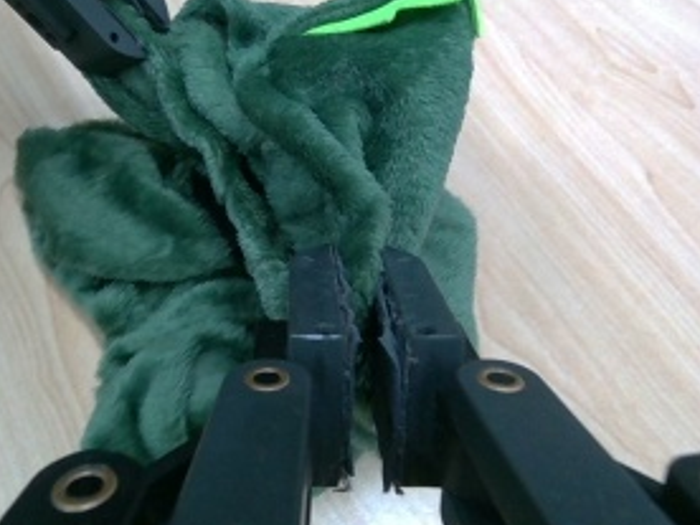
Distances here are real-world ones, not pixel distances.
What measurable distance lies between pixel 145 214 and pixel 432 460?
0.13m

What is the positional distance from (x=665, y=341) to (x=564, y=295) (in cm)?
3.9

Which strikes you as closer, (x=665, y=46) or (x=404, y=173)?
(x=404, y=173)

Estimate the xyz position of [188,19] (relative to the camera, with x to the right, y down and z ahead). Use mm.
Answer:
(-49, -74, 163)

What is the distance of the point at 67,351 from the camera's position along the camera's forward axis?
17.7 centimetres

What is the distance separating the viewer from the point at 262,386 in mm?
70

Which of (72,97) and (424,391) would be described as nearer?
(424,391)

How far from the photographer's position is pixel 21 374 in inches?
6.76

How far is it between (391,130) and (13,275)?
0.472ft

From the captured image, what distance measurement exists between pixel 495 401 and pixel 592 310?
0.16 meters

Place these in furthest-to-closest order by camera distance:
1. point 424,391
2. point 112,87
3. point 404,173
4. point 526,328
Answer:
1. point 526,328
2. point 112,87
3. point 404,173
4. point 424,391

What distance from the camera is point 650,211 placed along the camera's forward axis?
0.781 feet

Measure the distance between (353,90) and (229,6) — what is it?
4.7cm

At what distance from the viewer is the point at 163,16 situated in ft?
0.53

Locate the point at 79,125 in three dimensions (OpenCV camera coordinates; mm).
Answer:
(-95, -48, 186)

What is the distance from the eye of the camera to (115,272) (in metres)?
0.17

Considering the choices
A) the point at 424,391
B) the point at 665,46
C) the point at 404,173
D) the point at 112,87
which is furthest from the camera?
the point at 665,46

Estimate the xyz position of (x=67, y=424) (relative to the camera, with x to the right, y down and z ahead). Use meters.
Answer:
(-0.089, 0.051, 0.166)

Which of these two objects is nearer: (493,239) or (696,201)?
(493,239)

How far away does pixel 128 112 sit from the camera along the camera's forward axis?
0.548 feet

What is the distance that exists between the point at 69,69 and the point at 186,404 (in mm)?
176

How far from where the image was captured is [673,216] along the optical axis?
9.39 inches

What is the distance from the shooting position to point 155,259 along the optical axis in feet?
0.54
